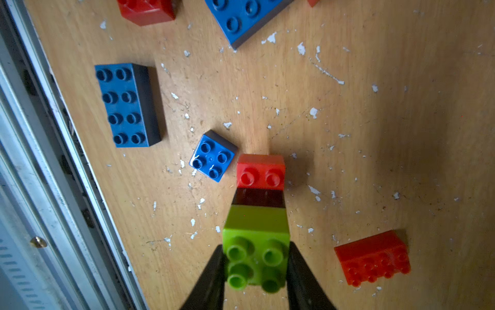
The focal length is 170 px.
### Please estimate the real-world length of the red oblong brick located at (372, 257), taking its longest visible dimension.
6.4cm

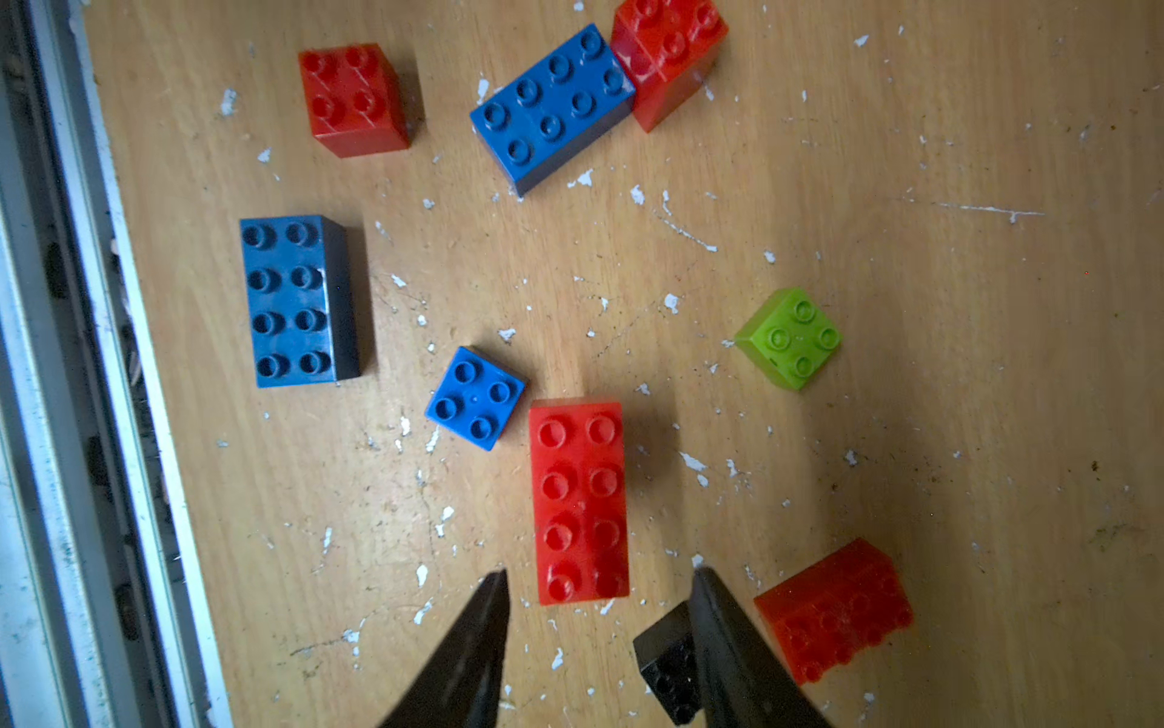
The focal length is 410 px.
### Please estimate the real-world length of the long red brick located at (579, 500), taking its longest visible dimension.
6.2cm

